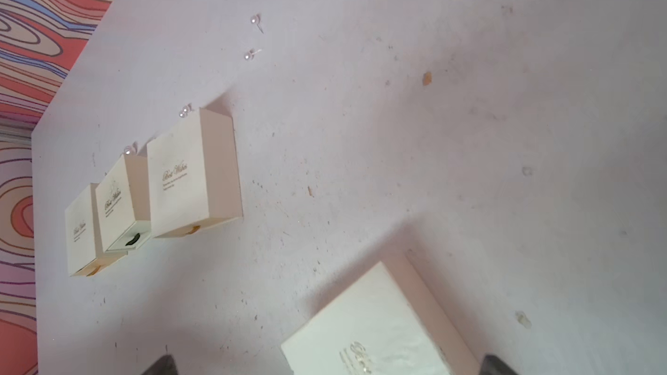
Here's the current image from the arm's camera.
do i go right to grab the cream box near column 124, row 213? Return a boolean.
False
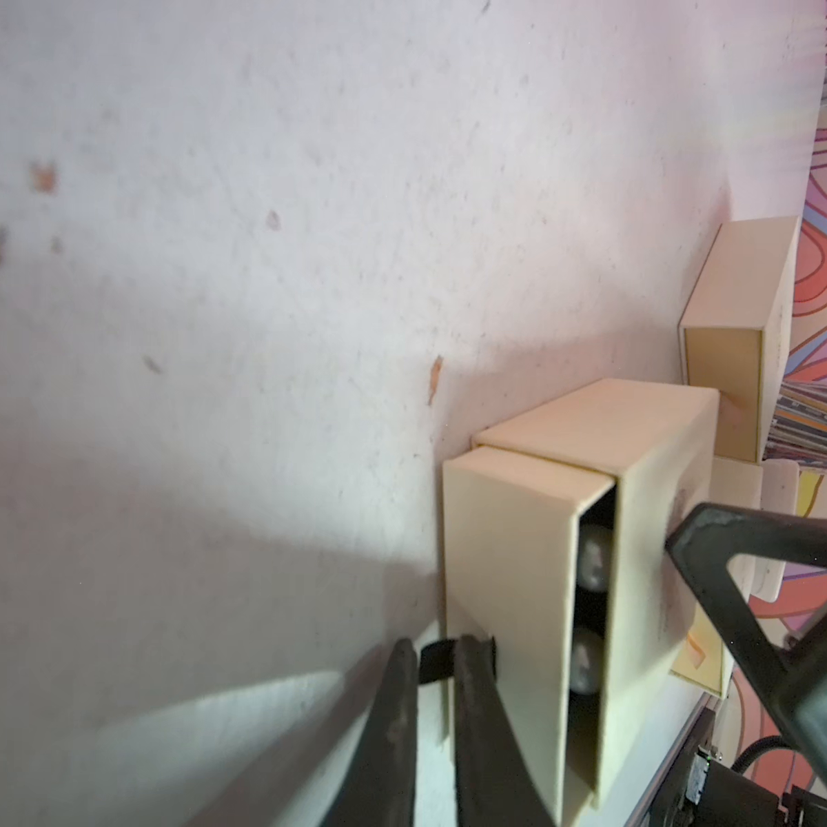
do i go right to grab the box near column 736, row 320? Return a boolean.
True
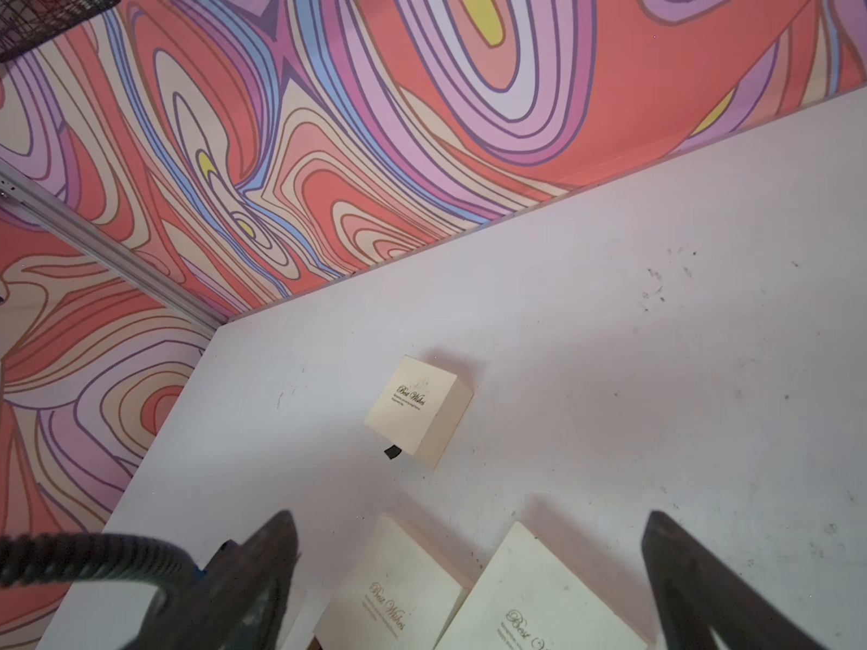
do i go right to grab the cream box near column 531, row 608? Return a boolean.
True
